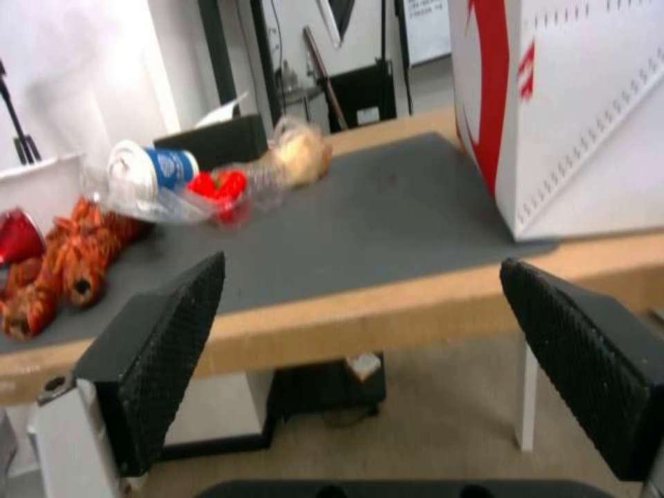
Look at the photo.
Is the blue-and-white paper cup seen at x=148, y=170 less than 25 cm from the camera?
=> no
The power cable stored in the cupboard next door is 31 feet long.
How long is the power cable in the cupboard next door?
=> 31 feet
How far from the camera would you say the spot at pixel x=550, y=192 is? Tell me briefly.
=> Approximately 18.9 cm.
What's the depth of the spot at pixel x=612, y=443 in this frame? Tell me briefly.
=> The depth is 7.5 cm.
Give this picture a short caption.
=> Robot gripper fingers face a cluttered table with a paper cup, red crayfish and a large white box.
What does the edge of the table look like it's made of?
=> Light-coloured wood
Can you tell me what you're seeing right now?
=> I see a wooden-edged table with a dark grey mat, holding red crayfish, a blue-and-white cup, some clear plastic packaging and a big red-and-white box, with my two black gripper fingers in front.
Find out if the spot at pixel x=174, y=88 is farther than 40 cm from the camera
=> yes
